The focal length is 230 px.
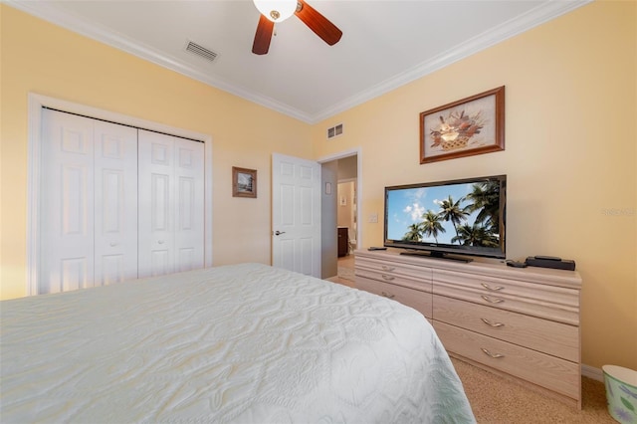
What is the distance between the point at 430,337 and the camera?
3.35ft

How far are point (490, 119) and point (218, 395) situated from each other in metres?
2.78

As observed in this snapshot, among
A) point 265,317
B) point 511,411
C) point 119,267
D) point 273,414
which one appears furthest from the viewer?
point 119,267

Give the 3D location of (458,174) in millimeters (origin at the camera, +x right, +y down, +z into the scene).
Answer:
(1440, -384, 2338)

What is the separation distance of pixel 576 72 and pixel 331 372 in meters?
2.72

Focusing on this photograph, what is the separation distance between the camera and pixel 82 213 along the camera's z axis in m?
2.02

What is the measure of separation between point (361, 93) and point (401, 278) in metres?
2.46

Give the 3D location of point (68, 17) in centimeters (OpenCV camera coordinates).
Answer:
(-214, -166, 194)

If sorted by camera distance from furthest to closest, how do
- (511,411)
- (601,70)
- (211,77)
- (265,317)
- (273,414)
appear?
(211,77)
(601,70)
(511,411)
(265,317)
(273,414)

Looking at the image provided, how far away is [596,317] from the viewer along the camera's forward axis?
1.67 meters

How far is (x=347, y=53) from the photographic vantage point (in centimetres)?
237

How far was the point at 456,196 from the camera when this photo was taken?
2037 millimetres

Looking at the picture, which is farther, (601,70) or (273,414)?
(601,70)

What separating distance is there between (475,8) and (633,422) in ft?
9.67

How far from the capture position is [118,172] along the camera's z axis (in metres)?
2.20

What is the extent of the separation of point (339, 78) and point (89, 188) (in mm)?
2844

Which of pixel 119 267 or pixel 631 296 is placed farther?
pixel 119 267

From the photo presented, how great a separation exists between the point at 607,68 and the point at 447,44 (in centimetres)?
119

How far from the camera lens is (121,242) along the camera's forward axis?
7.22ft

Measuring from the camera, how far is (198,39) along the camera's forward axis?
219 cm

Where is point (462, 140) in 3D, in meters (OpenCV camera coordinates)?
(1.46, -0.72, 2.31)

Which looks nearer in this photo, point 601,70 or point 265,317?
point 265,317

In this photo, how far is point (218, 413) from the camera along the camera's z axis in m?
0.53
